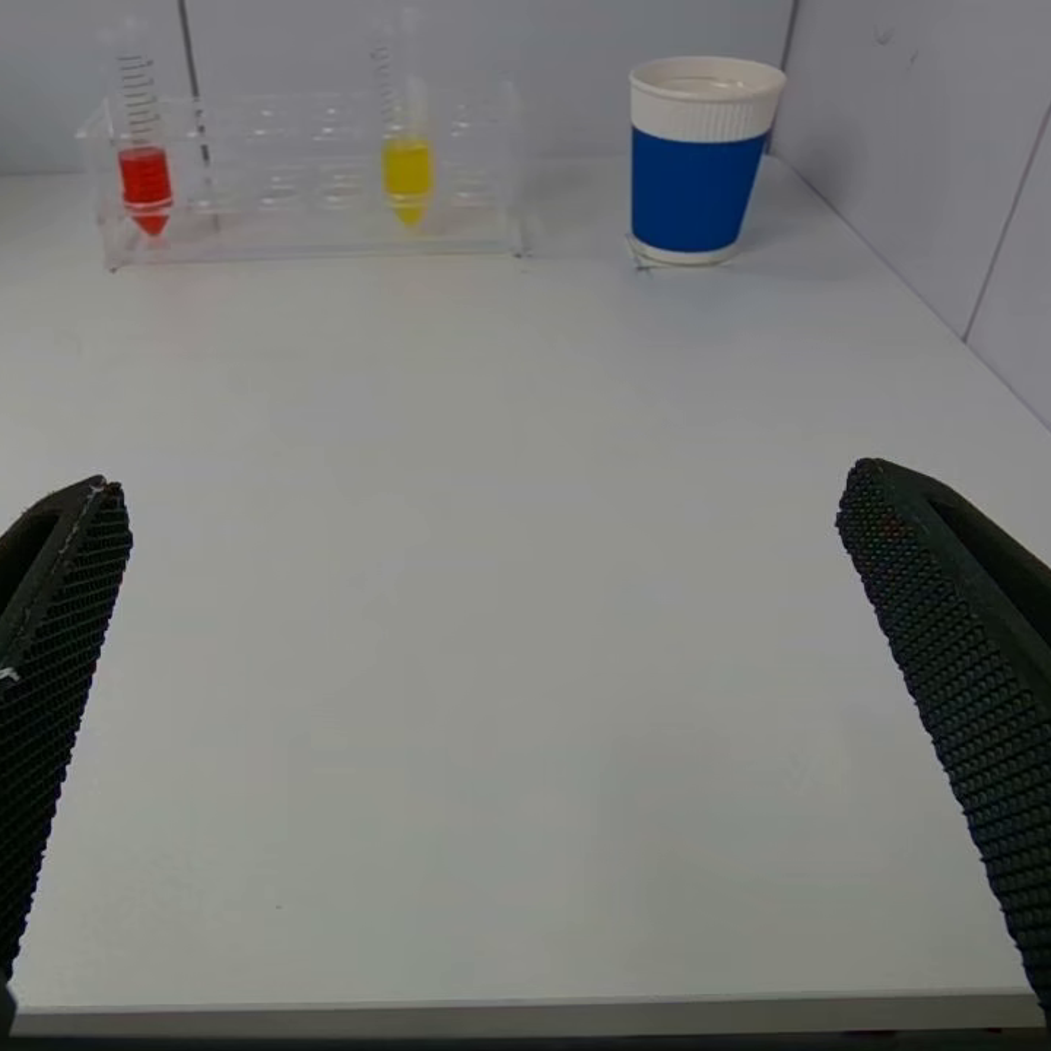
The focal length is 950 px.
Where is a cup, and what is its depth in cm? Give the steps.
Position in the image: (705, 99)
Edge pixels: (632, 161), (758, 161)
Apparent size = 758 - 632 = 126 px
Real size ~ 6.2 cm
Depth = focal length * real size / apparent size = 950 * 6.2 / 126 = 46.7 cm
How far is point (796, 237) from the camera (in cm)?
54.4
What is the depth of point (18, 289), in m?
0.520
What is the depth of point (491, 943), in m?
0.221
